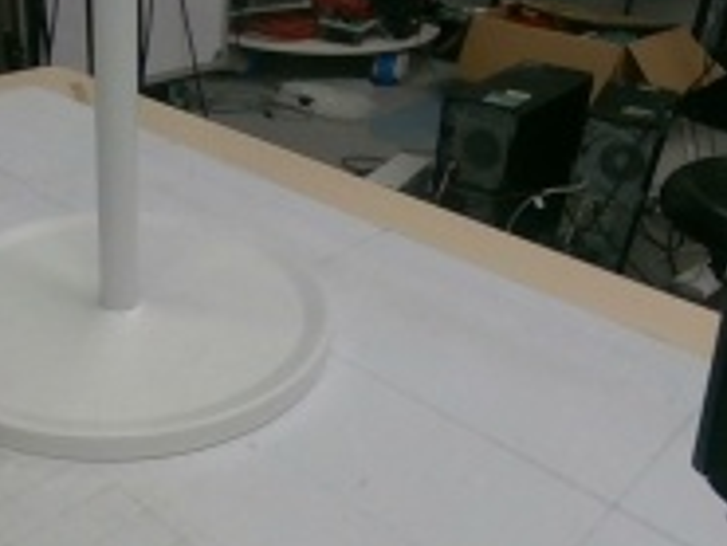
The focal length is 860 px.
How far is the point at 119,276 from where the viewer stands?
0.396 meters

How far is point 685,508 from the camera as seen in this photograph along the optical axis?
34.7cm

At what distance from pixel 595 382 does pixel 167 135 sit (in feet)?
1.353

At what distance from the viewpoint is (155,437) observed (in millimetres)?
328

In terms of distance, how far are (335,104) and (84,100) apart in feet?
7.447

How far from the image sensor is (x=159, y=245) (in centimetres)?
46.6

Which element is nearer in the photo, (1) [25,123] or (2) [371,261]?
(2) [371,261]

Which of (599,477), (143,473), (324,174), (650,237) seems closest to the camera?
(143,473)

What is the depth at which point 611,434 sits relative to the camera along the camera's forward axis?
38.4 centimetres

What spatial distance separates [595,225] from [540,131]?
9.29 inches

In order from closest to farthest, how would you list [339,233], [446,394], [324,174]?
[446,394] < [339,233] < [324,174]

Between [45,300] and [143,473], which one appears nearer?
[143,473]

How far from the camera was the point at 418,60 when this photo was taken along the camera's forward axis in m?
3.550

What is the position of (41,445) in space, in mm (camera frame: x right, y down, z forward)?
(-127, 69, 321)

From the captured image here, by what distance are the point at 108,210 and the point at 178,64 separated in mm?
2544

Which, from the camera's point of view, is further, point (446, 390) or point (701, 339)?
point (701, 339)

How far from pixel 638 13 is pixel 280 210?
3.212 m

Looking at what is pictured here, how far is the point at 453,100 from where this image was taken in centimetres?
187.3

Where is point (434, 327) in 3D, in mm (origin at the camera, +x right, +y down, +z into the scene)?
(33, 27, 442)

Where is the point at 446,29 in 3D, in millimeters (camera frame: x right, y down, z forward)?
(313, -980, 3555)

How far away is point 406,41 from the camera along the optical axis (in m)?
3.270

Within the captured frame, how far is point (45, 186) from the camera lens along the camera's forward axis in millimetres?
551

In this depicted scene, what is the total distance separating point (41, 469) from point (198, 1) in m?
2.659
